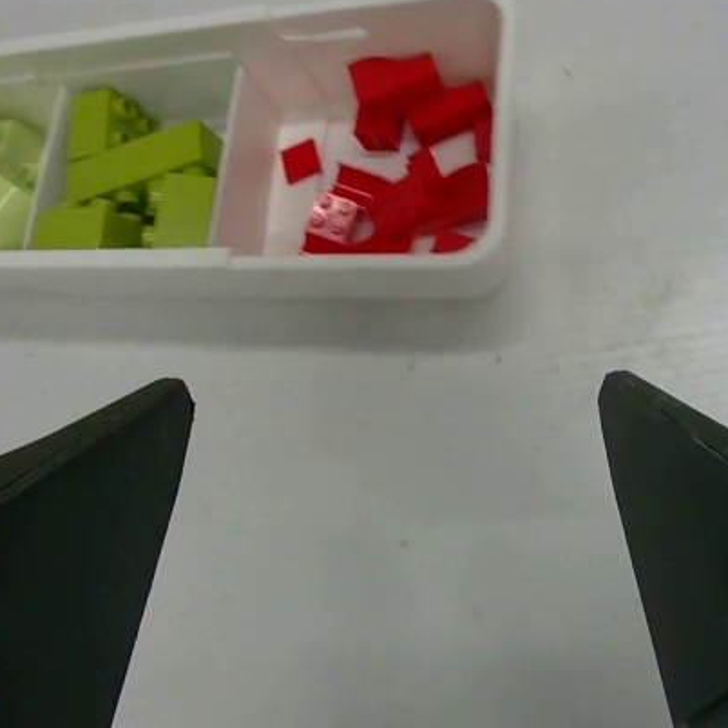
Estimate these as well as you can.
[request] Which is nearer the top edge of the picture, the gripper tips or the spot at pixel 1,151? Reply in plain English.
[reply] The spot at pixel 1,151 is nearer the top of the picture than the gripper tips.
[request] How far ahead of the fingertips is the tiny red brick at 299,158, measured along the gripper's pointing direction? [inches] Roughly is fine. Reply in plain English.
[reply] The fingertips would draw level with the tiny red brick at 299,158 after a forward move of 6in.
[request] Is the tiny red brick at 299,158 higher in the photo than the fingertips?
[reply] Yes.
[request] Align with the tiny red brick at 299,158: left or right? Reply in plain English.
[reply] From the hand's current position, the tiny red brick at 299,158 is to the left.
